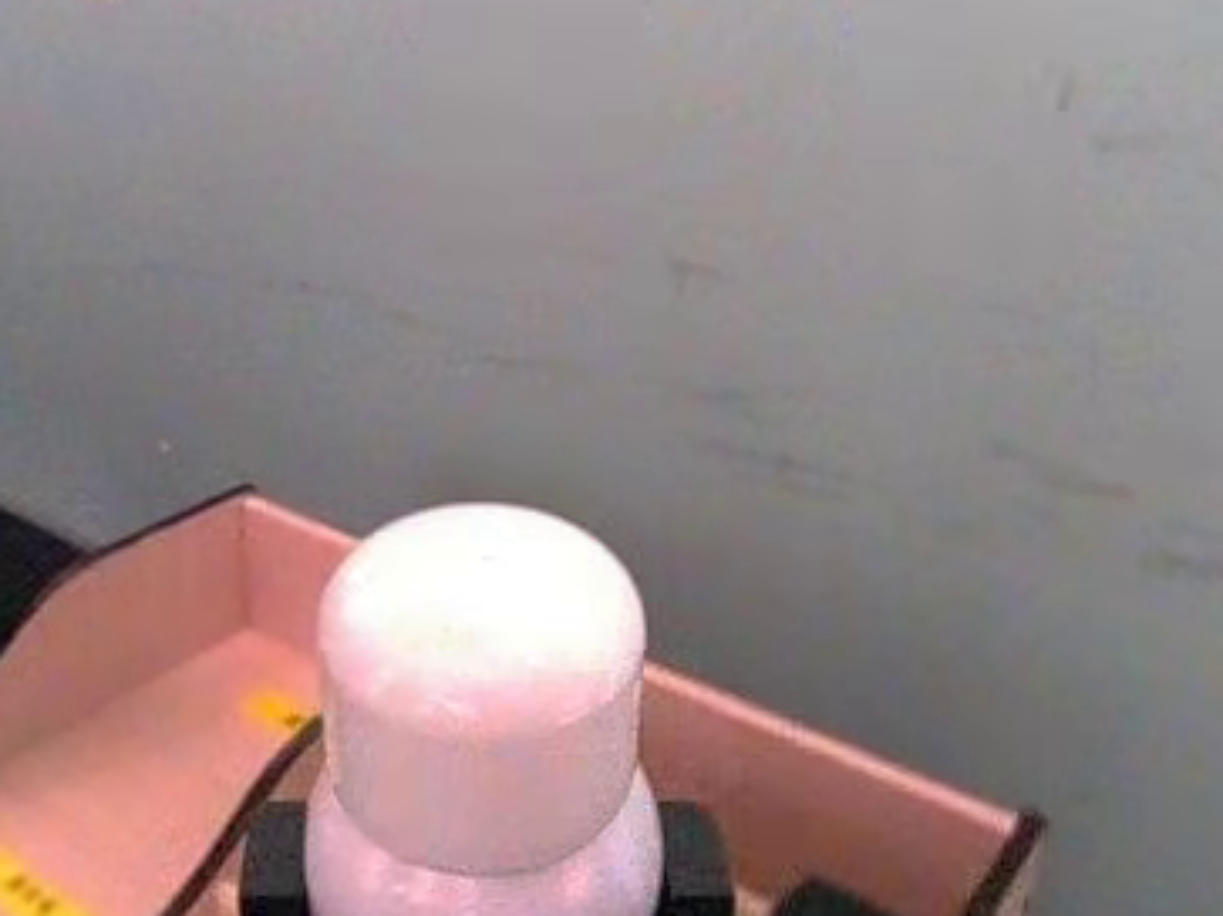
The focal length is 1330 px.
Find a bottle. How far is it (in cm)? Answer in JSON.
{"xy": [483, 820], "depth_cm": 12.6}
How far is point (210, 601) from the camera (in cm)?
47.1
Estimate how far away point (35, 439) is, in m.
0.726
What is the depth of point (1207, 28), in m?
0.319
